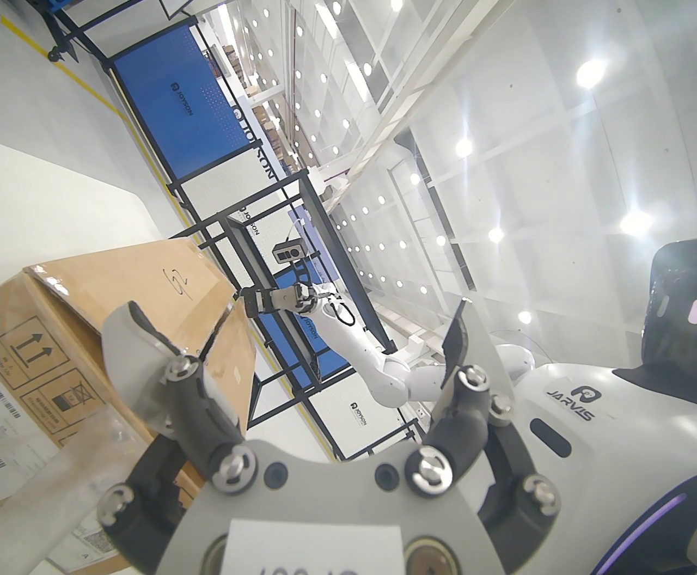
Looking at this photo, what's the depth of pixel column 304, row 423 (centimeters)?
It's roughly 327.5 centimeters from the lens.

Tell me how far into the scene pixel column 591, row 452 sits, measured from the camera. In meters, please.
Estimated at 0.291 meters.

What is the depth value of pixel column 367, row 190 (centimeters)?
Looks like 672.5 centimeters.

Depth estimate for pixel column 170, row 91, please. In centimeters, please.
Estimated at 267.0 centimeters.

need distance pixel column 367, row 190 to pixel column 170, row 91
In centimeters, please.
486.6 centimeters

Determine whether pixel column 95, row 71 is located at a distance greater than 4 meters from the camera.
no

